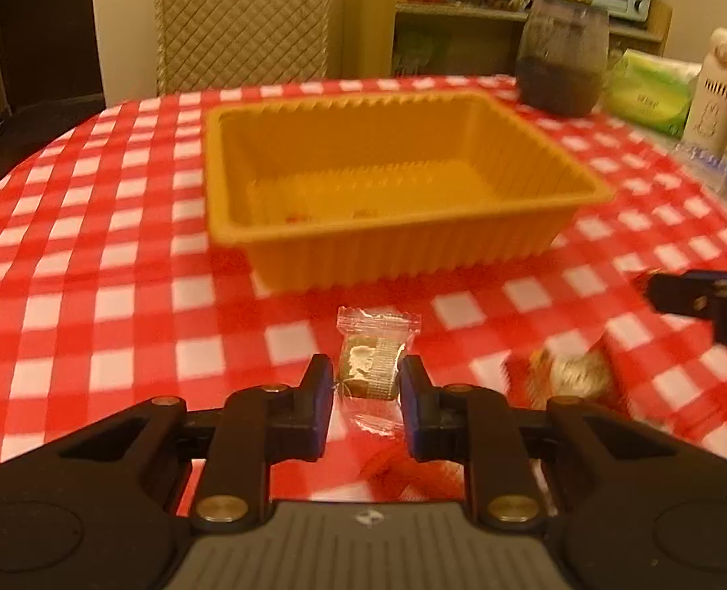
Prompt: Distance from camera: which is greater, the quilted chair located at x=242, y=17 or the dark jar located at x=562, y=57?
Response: The quilted chair is more distant.

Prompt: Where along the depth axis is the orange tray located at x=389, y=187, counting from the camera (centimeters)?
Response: It's about 42.8 centimeters away.

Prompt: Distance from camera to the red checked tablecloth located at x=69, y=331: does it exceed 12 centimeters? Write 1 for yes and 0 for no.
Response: 1

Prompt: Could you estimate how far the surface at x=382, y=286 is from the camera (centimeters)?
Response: The surface at x=382, y=286 sits about 33.1 centimeters away.

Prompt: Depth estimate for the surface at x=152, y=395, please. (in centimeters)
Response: Maybe 25.4 centimeters.

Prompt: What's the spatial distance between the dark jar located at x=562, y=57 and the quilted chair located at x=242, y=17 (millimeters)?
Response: approx 799 millimeters

